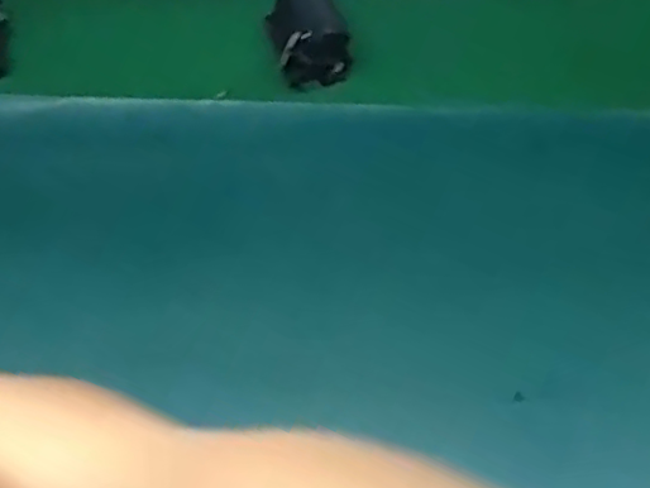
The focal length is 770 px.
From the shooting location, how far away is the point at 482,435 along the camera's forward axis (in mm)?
443

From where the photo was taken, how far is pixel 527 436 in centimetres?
43.6

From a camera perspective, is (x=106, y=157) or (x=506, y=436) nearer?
(x=506, y=436)

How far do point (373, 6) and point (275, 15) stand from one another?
0.07m

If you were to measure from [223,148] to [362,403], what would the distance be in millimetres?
184

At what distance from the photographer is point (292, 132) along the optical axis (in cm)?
49.1

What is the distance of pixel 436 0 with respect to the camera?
55.0 centimetres

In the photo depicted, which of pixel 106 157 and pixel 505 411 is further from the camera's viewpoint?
pixel 106 157

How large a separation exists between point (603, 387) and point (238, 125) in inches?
10.71

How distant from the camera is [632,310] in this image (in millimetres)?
442

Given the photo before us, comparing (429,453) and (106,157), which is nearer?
(429,453)

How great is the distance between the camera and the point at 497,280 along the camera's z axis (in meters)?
0.46

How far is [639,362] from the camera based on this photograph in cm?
43.4

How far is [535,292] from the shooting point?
451 mm

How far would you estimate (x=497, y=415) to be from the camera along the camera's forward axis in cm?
44.3

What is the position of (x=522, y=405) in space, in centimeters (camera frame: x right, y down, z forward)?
(11.2, 9.1, 44.0)

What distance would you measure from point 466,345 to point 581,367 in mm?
65

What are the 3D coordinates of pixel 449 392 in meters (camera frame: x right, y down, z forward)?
(0.073, 0.087, 0.454)

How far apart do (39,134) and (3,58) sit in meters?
0.11

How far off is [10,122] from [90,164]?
6.6 centimetres

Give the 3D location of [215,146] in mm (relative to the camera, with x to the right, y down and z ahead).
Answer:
(-71, -64, 496)
